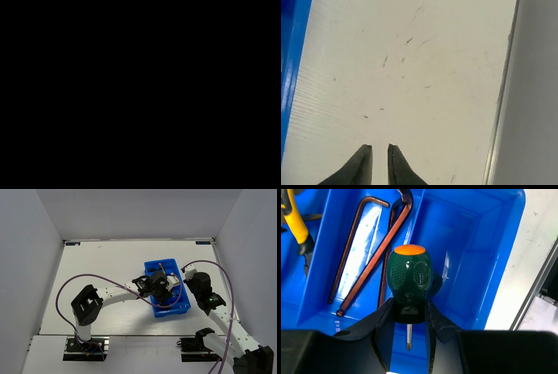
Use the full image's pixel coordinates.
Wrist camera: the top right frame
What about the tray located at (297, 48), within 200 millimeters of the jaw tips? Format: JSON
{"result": true}
